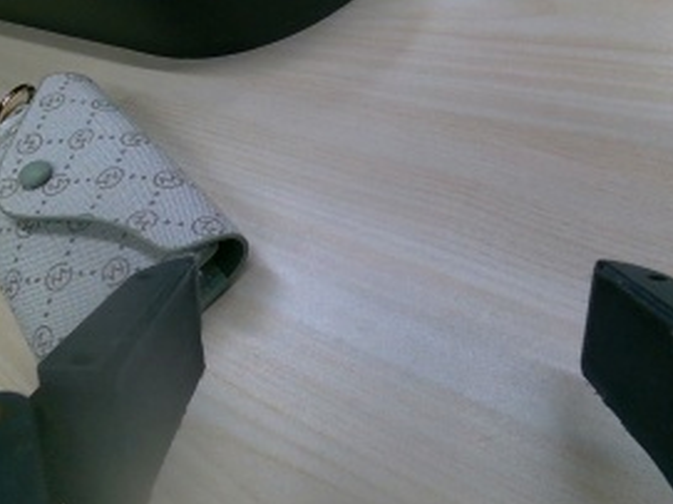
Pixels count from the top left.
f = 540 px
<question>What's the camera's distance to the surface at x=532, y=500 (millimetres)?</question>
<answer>115 mm.</answer>
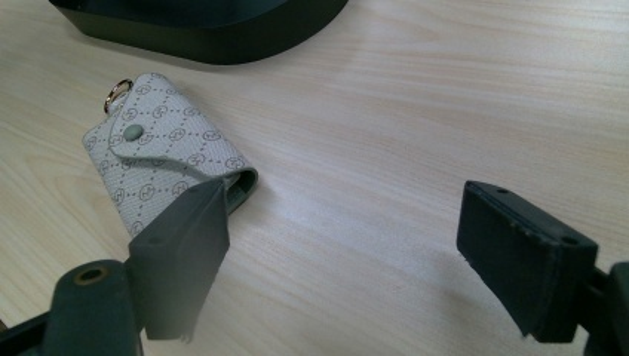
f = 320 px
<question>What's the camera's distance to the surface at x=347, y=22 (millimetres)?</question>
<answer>207 mm.</answer>
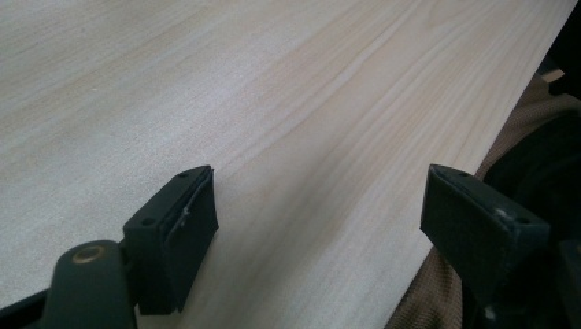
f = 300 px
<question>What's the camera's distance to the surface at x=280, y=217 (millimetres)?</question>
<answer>117 mm.</answer>
